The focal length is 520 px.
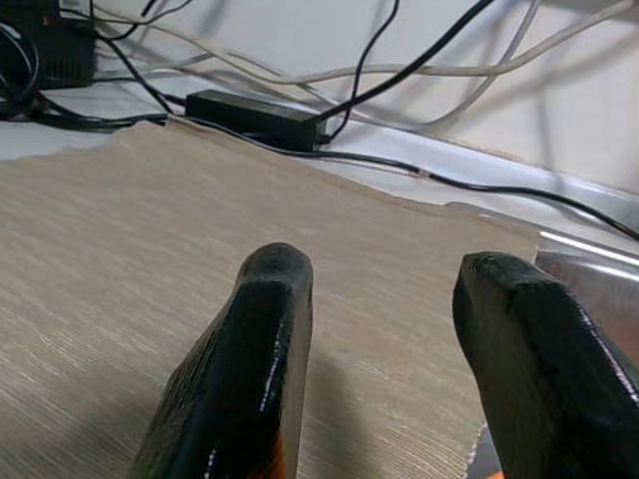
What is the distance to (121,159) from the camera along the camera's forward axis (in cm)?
37.9

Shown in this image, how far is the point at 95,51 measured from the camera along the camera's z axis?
57.2cm

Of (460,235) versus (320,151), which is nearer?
(460,235)

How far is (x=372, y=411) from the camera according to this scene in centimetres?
18.6

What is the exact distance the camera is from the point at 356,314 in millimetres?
244

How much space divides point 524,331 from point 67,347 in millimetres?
176

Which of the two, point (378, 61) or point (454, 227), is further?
point (378, 61)

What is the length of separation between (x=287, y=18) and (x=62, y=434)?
0.46 meters

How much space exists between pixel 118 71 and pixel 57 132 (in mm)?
191

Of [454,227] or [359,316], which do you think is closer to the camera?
[359,316]

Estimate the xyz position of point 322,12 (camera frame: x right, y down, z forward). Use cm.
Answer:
(0.4, -22.9, 49.9)

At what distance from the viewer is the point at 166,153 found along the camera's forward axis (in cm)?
40.1

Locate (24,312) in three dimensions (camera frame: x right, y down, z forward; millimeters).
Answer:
(-117, 29, 207)

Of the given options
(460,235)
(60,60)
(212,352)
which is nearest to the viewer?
(212,352)

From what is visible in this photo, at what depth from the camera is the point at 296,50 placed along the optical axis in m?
0.52

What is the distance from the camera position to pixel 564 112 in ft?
1.50

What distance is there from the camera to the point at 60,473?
14.7cm

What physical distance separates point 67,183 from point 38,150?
0.08 metres

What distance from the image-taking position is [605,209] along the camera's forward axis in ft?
1.51

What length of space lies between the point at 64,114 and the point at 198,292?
0.29 meters

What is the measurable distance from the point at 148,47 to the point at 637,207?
535 millimetres

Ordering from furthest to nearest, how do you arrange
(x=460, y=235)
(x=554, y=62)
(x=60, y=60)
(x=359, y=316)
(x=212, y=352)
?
(x=60, y=60) > (x=554, y=62) > (x=460, y=235) > (x=359, y=316) > (x=212, y=352)

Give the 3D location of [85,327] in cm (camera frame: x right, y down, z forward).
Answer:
(-9.2, 3.5, 20.5)
